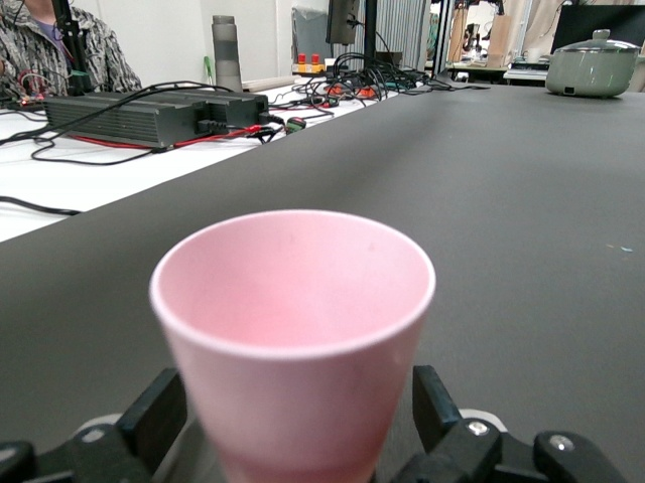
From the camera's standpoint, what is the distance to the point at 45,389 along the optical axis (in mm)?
171

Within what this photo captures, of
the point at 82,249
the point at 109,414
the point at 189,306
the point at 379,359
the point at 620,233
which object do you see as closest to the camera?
the point at 379,359

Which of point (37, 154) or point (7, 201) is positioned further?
point (37, 154)

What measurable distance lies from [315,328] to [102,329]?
5.08 inches

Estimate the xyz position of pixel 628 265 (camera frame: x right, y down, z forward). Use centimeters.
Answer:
(21.7, 1.4, 27.7)

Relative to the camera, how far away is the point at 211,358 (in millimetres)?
81

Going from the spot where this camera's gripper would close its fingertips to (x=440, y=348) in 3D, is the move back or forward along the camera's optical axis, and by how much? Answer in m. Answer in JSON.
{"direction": "forward", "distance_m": 0.033}

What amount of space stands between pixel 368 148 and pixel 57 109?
0.498 metres

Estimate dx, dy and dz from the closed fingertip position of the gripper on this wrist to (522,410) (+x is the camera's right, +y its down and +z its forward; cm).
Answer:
(9.4, 0.8, 0.0)

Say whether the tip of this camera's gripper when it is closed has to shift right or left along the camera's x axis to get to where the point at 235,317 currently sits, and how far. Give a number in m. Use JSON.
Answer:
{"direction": "left", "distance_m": 0.021}

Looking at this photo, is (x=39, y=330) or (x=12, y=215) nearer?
(x=39, y=330)

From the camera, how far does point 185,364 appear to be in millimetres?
92

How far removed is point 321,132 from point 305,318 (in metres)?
0.580

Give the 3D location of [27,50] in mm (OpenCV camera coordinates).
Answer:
(-980, -642, 1276)

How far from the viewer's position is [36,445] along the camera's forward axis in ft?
0.483

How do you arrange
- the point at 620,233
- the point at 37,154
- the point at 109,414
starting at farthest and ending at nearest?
the point at 37,154 → the point at 620,233 → the point at 109,414

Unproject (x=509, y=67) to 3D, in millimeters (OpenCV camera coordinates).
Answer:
(1294, -1257, 2732)

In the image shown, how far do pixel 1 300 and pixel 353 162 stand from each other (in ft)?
1.276

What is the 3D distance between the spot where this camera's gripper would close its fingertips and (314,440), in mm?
73

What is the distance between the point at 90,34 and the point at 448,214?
1.604 meters

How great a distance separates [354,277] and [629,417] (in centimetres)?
13.3

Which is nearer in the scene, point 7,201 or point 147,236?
point 147,236

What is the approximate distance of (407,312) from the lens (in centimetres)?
12.1

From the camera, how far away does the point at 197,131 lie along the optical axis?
0.620 meters

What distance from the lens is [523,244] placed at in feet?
1.002

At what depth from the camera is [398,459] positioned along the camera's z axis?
0.474 ft

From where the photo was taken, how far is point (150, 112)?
545 mm
